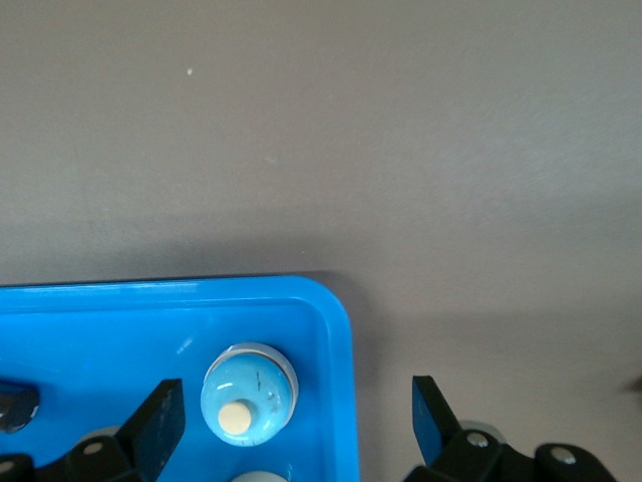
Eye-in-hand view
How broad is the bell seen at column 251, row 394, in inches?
~2.4 in
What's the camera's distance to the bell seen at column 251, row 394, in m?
~0.235 m
